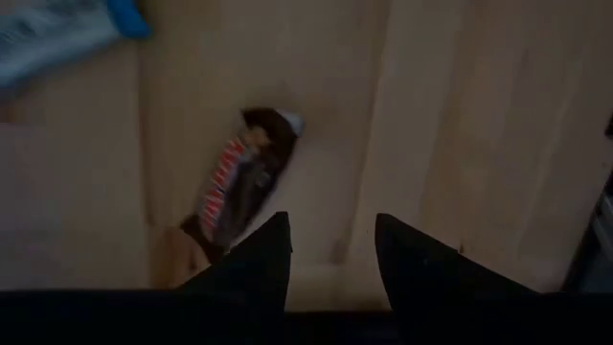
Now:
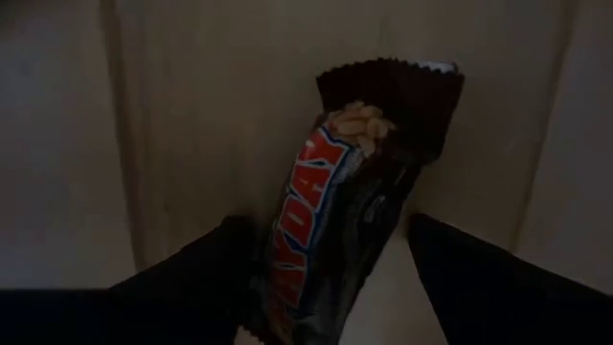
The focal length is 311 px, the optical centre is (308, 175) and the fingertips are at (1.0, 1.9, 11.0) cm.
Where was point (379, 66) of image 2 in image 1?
[270, 114]
